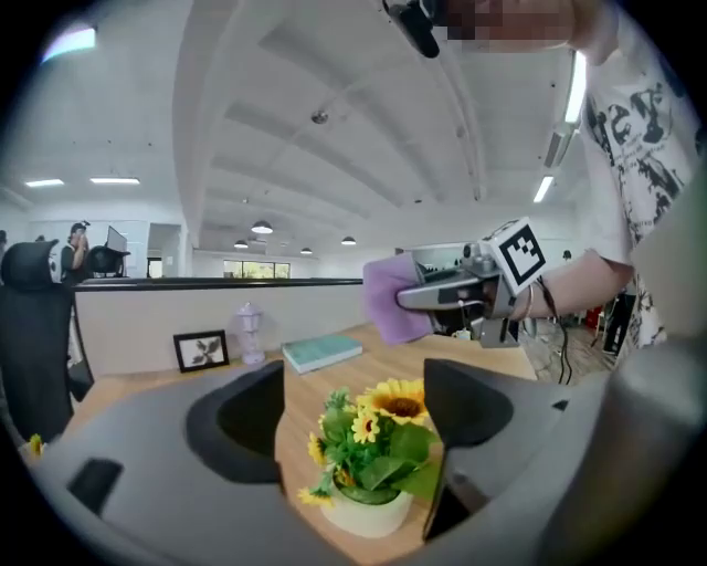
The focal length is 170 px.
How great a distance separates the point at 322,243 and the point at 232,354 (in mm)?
6367

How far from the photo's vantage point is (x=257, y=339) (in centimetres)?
51.4

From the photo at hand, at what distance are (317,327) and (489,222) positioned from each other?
18.832ft

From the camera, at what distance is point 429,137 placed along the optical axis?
236.9 cm

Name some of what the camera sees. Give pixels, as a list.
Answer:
- white pot (365, 514)

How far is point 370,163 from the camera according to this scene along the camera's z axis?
3.28 m

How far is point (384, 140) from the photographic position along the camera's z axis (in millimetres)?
2594

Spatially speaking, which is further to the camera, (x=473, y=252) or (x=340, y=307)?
(x=340, y=307)

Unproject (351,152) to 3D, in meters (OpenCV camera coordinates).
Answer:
(-0.047, -2.692, 2.942)

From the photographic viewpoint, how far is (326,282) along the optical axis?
762 millimetres

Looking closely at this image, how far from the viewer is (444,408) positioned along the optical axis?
0.07 m

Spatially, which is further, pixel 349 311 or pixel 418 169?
pixel 418 169

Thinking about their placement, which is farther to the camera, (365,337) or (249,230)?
(249,230)

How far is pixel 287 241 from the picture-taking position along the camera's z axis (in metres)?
5.99

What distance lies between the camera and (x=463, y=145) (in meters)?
2.24

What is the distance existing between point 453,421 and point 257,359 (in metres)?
0.55

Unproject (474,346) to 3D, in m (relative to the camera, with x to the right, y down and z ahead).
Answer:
(0.497, 0.269, 0.574)

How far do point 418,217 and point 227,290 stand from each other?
593.1 centimetres
